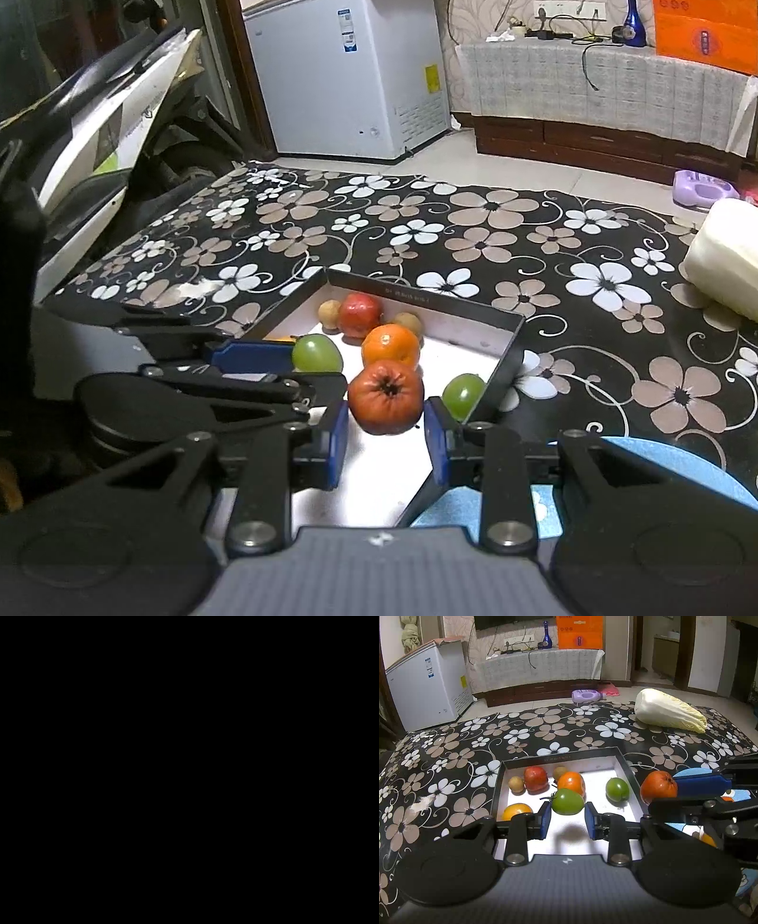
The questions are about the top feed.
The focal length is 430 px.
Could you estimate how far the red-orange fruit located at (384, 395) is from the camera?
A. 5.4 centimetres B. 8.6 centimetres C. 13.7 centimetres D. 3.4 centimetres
C
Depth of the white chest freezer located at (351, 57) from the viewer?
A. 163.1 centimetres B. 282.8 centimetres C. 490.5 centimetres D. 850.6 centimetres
A
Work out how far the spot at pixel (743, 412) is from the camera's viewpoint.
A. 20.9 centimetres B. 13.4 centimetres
A
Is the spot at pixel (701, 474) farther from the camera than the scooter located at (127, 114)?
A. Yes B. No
B
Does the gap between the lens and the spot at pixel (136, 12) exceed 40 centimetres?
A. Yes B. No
A
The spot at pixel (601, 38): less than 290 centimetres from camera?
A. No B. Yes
B
